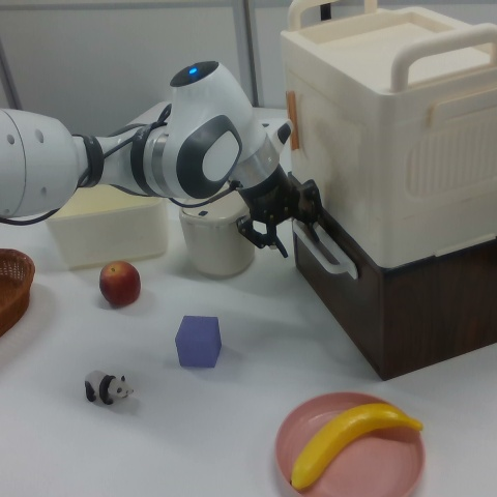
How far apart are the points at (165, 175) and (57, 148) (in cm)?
18.8
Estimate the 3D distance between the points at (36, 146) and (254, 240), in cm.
45.6
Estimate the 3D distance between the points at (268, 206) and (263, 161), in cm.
8.0
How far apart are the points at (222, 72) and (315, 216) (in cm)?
29.2
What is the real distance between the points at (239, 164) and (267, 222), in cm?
14.0
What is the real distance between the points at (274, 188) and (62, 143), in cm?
36.5
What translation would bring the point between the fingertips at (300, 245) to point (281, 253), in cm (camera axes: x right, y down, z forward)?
-3.3, 1.2, -0.8
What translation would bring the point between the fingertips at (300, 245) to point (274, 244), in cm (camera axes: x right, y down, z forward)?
-4.4, -0.2, -2.9
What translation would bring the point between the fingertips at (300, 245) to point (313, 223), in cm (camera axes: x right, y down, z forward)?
1.5, -3.6, -4.2
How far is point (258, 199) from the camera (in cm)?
91.2
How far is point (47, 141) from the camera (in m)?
0.611
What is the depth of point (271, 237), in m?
0.993
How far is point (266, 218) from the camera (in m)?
0.968
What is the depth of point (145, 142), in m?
0.809
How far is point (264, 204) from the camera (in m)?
0.919
